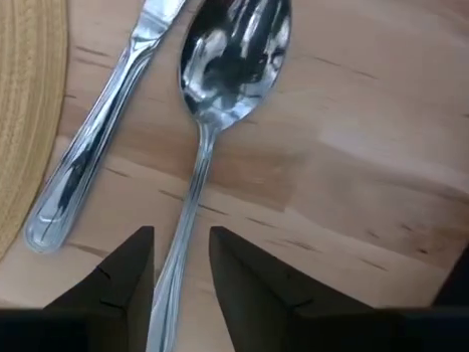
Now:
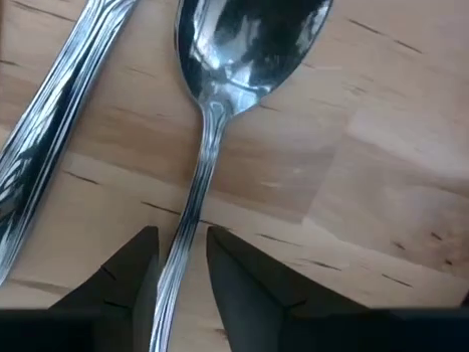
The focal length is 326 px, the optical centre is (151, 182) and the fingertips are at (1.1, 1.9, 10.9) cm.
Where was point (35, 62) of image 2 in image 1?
[87, 96]
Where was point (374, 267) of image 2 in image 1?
[351, 251]
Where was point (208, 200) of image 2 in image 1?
[204, 191]
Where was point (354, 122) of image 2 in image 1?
[323, 132]
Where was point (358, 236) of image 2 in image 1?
[334, 225]
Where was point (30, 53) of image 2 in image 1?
[84, 90]
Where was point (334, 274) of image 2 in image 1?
[316, 255]
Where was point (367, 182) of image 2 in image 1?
[339, 181]
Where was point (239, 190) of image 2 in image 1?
[230, 184]
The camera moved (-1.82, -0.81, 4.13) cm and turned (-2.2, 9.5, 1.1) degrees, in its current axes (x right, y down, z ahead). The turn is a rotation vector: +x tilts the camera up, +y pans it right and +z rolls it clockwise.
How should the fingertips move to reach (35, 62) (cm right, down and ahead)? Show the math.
Match in image 1: (87, 96)
Lens distortion: small
Without the rotation = (87, 96) rotated by (2.2, -9.5, -1.1) degrees = (25, 80)
Parallax in y = 80 - 62 = 18 px
Pixels from centre = 80 - 182 = -102 px
Depth = (focal length * move down - pixels from centre * move ahead) / parallax = (326 * (-0.81) - (-102) * 4.13) / 18 = (-264.06 - (-421.26)) / 18 = 157.2 / 18 = 8.7 cm
Right of the camera = (x - centre x) * depth / focal length = (35 - 151) * 8.7 / 326 = -3.1 cm
Down from the camera = (y - centre y) * depth / focal length = (62 - 182) * 8.7 / 326 = -3.2 cm
Offset = (right, down, depth) - fingertips = (-3.1, -3.2, 8.7) - (1.1, 1.9, 10.9) = (-4.2, -5.1, -2.2) cm
Between the fingers? no
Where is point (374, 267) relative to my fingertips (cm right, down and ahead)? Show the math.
Match in image 1: (351, 251)
Lens distortion: small
Without the rotation = (351, 251) rotated by (2.2, -9.5, -1.1) degrees = (283, 230)
Parallax in x = 283 - 374 = -91 px
Pixels from centre = 283 - 151 = 132 px
Depth = (focal length * move right - pixels from centre * move ahead) / parallax = (326 * (-1.82) - 132 * 4.13) / (-91) = (-593.32 - 545.16) / (-91) = -1138.48 / (-91) = 12.5 cm
Right of the camera = (x - centre x) * depth / focal length = (374 - 151) * 12.5 / 326 = 8.6 cm
Down from the camera = (y - centre y) * depth / focal length = (267 - 182) * 12.5 / 326 = 3.3 cm
Offset = (right, down, depth) - fingertips = (8.6, 3.3, 12.5) - (1.1, 1.9, 10.9) = (7.5, 1.4, 1.6) cm
Between the fingers? no
